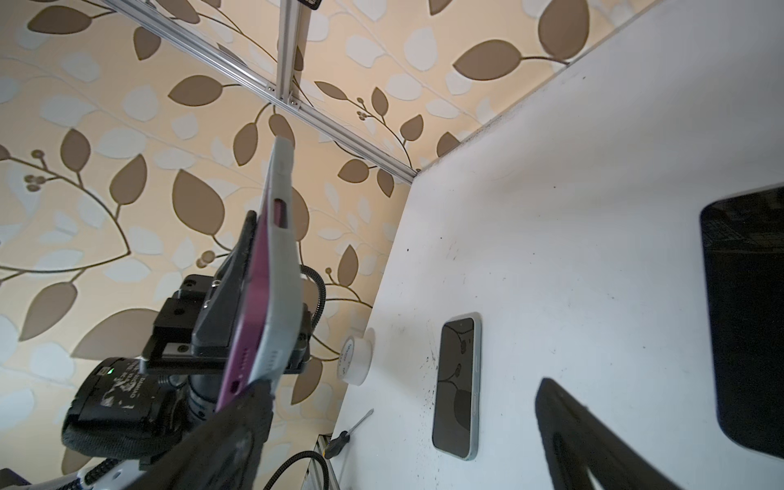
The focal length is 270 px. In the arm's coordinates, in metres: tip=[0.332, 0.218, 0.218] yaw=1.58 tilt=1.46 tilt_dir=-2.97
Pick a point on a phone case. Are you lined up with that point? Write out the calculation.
Phone case: pixel (475, 317)
Where the gripper would land if lowered vertically: (687, 482)
Offset right in the picture ≈ -0.119 m
Offset up in the picture ≈ 0.186 m
Picture right, in the arm's axes = (cos(yaw), sin(yaw)) = (cos(1.58), sin(1.58)) = (-0.009, 1.000)
Picture up, in the arm's axes = (-sin(yaw), cos(yaw)) = (-1.000, -0.009)
Move = offset right * picture right + offset up * picture up = -0.119 * (-0.009, 1.000) + 0.186 * (-1.000, -0.009) = (-0.185, -0.121) m
Goal = tip + move = (0.332, 0.218) + (-0.185, -0.121) = (0.147, 0.097) m
Length of the move = sqrt((-0.185)^2 + (-0.121)^2) = 0.221 m
Lined up (within 0.02 m)? 0.221 >= 0.02, so no
